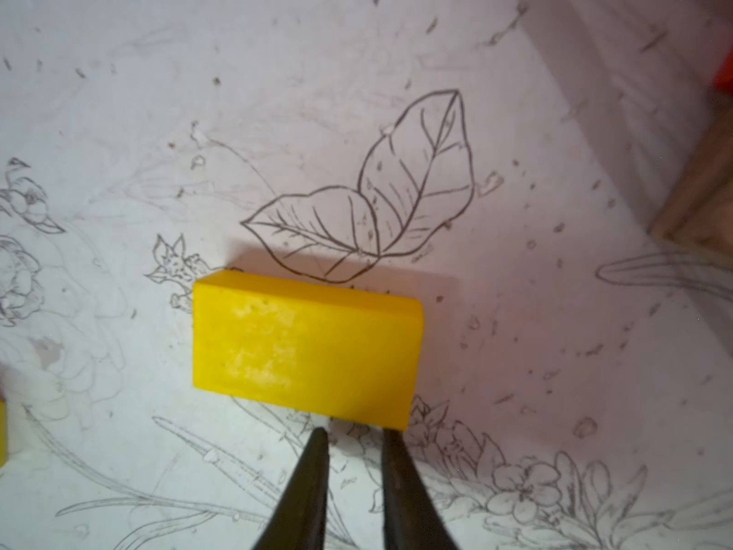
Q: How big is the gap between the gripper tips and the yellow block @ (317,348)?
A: 1.5 in
